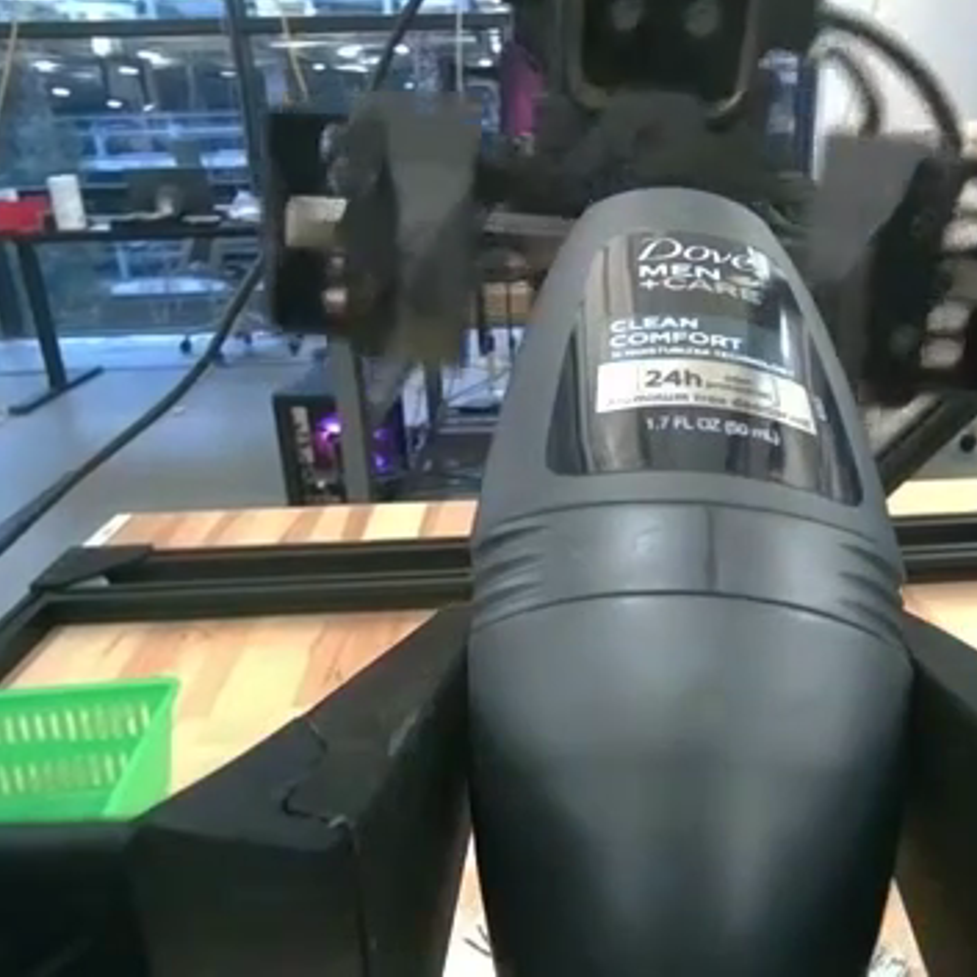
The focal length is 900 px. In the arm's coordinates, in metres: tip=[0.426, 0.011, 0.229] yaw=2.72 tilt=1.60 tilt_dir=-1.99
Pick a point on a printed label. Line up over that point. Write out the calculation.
Printed label: pixel (693, 355)
Going straight down, the gripper lands at: (681, 643)
Error right in the image ≈ 0.002 m
Error up in the image ≈ -0.002 m
Image right, in the arm's axes = (cos(yaw), sin(yaw)) = (cos(2.72), sin(2.72)) = (-0.912, 0.409)
Image up, in the arm's axes = (-sin(yaw), cos(yaw)) = (-0.409, -0.912)
Move = error right × image right + error up × image up = 0.002 × (-0.912, 0.409) + (-0.002) × (-0.409, -0.912) = (-0.001, 0.003) m
Target = tip + move = (0.426, 0.011) + (-0.001, 0.003) = (0.425, 0.014) m
Length of the move = √((-0.001)² + 0.003²) = 0.003 m
Lined up before moving (within 0.02 m)? 0.003 < 0.02, so yes
